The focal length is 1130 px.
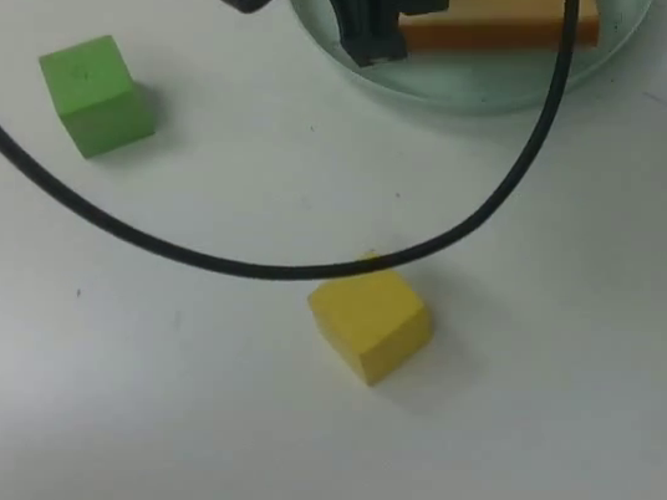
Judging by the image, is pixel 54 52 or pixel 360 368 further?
pixel 54 52

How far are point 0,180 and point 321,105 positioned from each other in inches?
6.04

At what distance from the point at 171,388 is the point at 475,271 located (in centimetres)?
14.1

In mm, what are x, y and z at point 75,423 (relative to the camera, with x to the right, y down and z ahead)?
(-107, 73, 491)

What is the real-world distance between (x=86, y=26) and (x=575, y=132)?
25.3cm

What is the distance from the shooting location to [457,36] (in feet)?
1.729

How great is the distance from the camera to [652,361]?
1.543 ft

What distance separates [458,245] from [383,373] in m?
0.072

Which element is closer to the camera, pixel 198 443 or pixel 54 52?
pixel 198 443

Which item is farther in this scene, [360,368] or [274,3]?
[274,3]

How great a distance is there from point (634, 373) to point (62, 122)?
0.276m

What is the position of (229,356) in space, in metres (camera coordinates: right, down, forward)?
(-0.044, 0.046, 0.497)

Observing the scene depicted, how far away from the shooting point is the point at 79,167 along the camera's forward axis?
553 mm

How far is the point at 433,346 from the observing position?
1.596 ft

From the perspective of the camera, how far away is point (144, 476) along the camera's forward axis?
0.475 meters

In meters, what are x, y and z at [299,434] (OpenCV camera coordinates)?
(-0.014, 0.077, 0.475)

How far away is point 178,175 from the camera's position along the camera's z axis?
545 millimetres

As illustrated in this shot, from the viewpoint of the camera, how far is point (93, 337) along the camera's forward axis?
1.670ft

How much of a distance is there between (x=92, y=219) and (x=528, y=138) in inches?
7.94

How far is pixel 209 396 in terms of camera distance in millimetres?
489

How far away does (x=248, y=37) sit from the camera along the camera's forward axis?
58.0 cm
